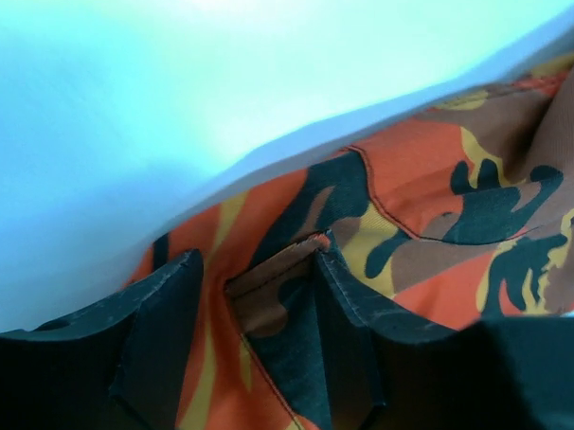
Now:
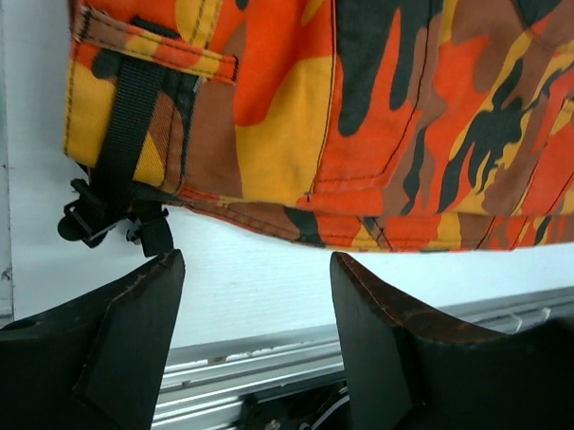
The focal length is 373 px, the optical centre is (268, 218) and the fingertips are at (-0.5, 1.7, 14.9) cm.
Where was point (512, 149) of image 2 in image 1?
[560, 251]
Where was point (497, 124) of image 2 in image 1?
[527, 249]
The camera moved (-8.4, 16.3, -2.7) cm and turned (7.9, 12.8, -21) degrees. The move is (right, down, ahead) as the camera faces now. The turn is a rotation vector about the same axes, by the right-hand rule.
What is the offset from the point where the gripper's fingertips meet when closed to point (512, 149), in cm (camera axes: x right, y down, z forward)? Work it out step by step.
In image 1: (560, 251)
Lens distortion: small
Corrected for the turn = (560, 251) rotated by (-7.9, -12.8, 21) degrees = (418, 375)
Parallax in y = 375 - 149 = 226 px
Pixels from centre = 375 - 218 = 157 px
Depth = (focal length * move down - pixels from centre * move ahead) / parallax = (373 * 16.3 - 157 * (-2.7)) / 226 = (6079.9 - (-423.9)) / 226 = 6503.8 / 226 = 28.8 cm
Right of the camera ≈ 19.1 cm
Down from the camera ≈ -5.4 cm
Offset = (right, down, depth) - fingertips = (19.1, -5.4, 28.8) - (-0.5, 1.7, 14.9) = (19.6, -7.1, 13.9) cm
Would the fingertips close on that exact spot? no
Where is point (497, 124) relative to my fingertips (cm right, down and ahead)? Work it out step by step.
In image 1: (527, 249)
Lens distortion: small
Corrected for the turn = (527, 249) rotated by (-7.9, -12.8, 21) degrees = (393, 365)
Parallax in y = 365 - 124 = 241 px
Pixels from centre = 365 - 218 = 147 px
Depth = (focal length * move down - pixels from centre * move ahead) / parallax = (373 * 16.3 - 147 * (-2.7)) / 241 = (6079.9 - (-396.9)) / 241 = 6476.8 / 241 = 26.9 cm
Right of the camera ≈ 16.7 cm
Down from the camera ≈ -6.9 cm
Offset = (right, down, depth) - fingertips = (16.7, -6.9, 26.9) - (-0.5, 1.7, 14.9) = (17.2, -8.6, 12.0) cm
Would the fingertips close on that exact spot? no
